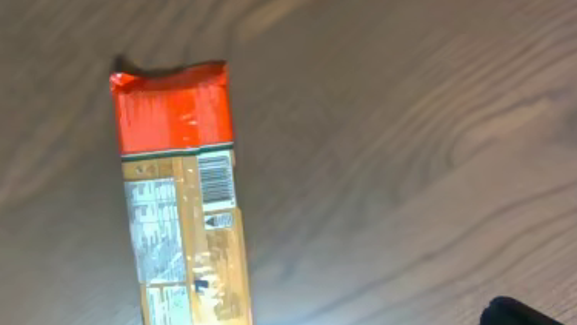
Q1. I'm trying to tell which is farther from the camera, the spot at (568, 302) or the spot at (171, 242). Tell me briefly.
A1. The spot at (568, 302) is further away.

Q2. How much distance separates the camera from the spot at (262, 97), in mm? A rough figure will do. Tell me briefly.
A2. That's 410 mm.

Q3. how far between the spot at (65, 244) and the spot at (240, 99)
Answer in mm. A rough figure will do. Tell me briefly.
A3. Somewhere around 189 mm.

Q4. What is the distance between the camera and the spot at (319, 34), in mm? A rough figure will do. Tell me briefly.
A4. Looks like 414 mm.

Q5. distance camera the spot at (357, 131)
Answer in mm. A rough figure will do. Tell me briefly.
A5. It's 423 mm away.

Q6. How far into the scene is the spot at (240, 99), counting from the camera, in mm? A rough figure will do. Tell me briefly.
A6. Depth: 407 mm.

